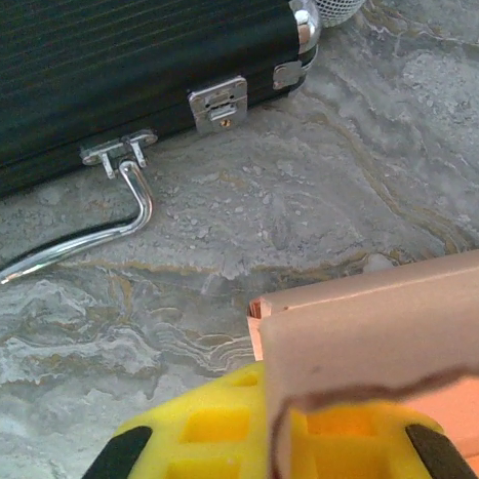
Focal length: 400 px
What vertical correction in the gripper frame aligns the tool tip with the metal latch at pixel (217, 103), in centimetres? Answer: 4.6 cm up
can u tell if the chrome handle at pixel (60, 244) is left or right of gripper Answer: Left
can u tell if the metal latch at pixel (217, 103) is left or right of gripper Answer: Left
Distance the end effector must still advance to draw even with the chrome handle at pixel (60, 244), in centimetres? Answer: 10.5 cm
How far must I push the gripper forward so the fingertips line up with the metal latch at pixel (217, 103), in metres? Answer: 0.121 m
